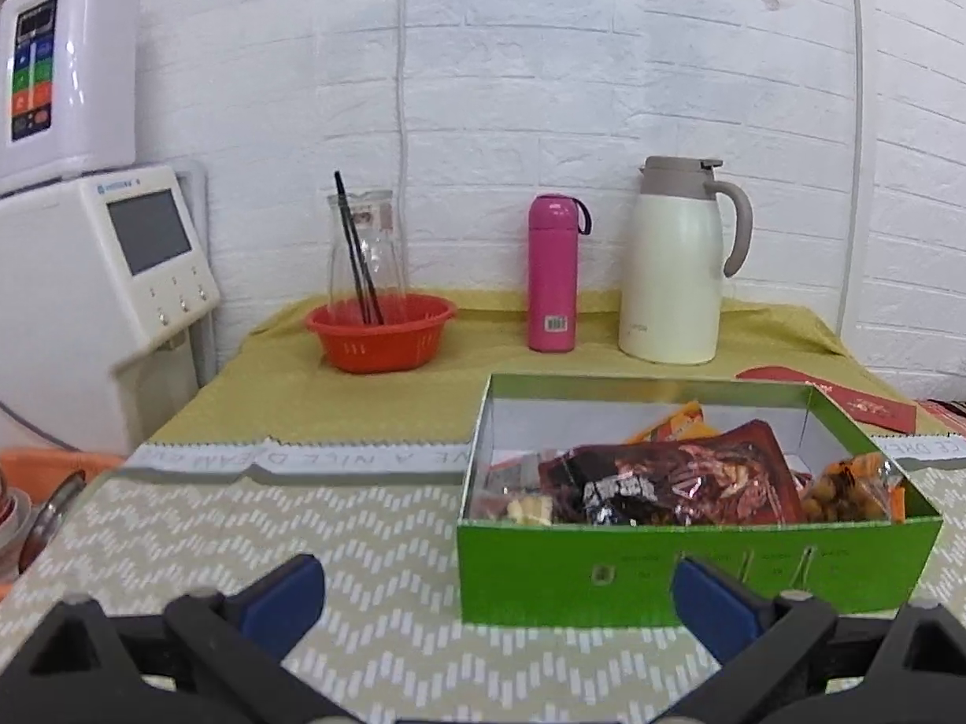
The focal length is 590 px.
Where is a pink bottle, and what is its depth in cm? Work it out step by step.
Pixel: (554, 213)
Endpoints: (554, 352), (561, 195)
Span in pixels = sqrt((561 - 554)^2 + (352 - 195)^2) = 157 px
True span ≈ 20.2 cm
Depth = focal length * true span / span in pixels = 590 * 20.2 / 157 = 75.9 cm
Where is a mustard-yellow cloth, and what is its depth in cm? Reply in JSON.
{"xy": [279, 391], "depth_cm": 62.0}
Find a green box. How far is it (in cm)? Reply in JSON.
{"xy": [523, 576], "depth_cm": 29.1}
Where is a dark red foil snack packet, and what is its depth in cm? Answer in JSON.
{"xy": [734, 477], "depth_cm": 32.8}
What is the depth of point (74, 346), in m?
0.556
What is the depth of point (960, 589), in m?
0.305
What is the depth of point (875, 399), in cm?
61.1
